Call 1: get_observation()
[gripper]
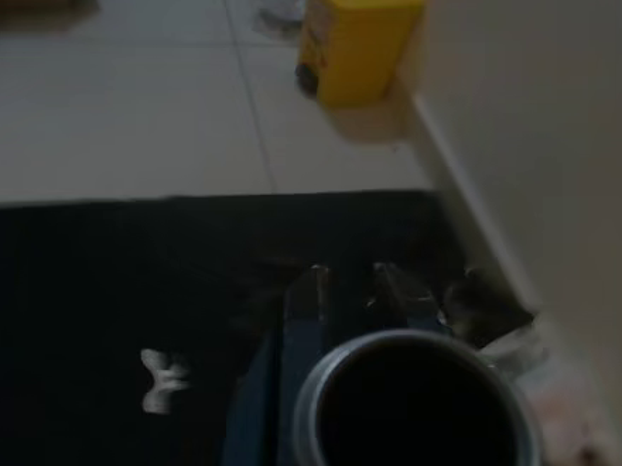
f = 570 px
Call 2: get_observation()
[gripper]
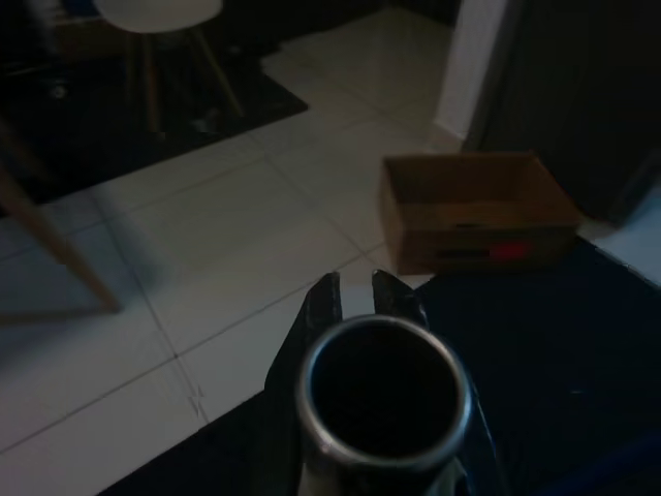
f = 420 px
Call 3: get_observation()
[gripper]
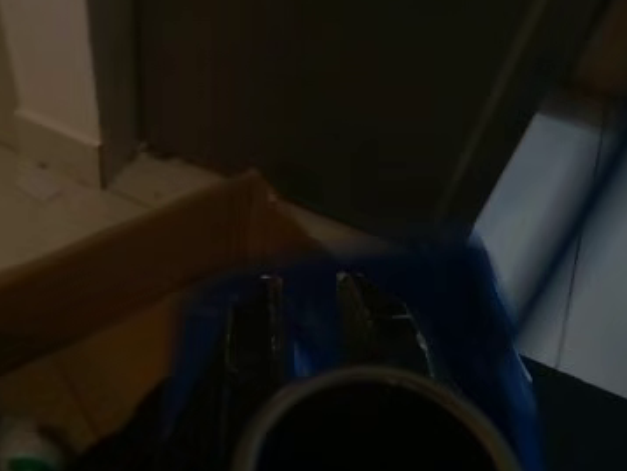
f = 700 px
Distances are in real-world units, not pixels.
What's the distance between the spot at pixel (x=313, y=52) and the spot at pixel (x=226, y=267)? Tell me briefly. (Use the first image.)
Best guess: 58.7 cm.
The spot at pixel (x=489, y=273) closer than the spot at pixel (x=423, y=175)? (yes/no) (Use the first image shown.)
yes
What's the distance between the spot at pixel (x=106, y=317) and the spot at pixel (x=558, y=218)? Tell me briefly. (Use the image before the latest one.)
approx 118.5 cm
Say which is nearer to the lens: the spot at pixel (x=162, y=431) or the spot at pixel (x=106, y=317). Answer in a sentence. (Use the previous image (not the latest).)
The spot at pixel (x=162, y=431) sits closer.
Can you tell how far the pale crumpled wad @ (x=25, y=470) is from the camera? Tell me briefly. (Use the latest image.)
About 71.2 cm from the camera.
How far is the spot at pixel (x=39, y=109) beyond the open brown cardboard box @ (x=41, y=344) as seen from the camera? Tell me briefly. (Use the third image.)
Just about 13.2 cm.
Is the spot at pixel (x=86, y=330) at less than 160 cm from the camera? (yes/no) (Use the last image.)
yes
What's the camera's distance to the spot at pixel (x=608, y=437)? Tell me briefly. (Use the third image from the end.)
Roughly 81.2 cm.
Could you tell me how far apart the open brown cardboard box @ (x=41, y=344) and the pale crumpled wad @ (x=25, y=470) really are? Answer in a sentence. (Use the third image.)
I get 16.6 cm.
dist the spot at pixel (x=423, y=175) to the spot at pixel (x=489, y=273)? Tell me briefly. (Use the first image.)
Around 29.4 cm.
